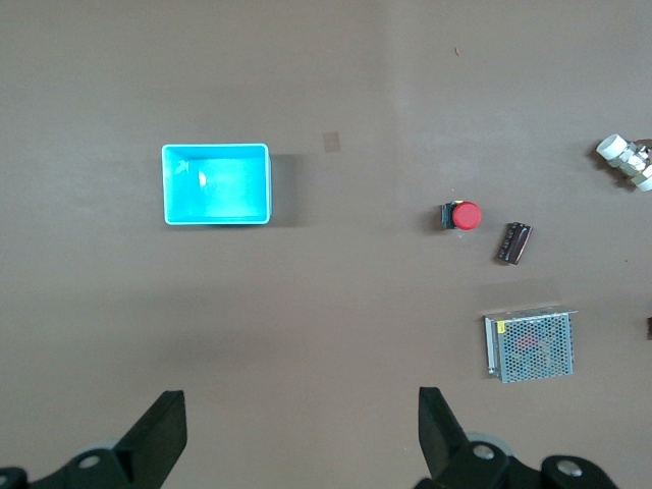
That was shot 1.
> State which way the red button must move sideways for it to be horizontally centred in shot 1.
left
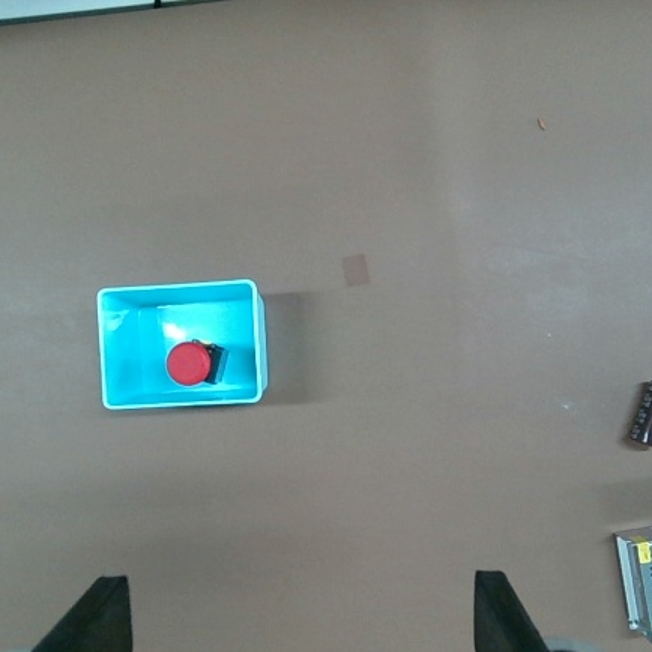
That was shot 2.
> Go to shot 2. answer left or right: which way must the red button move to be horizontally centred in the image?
right
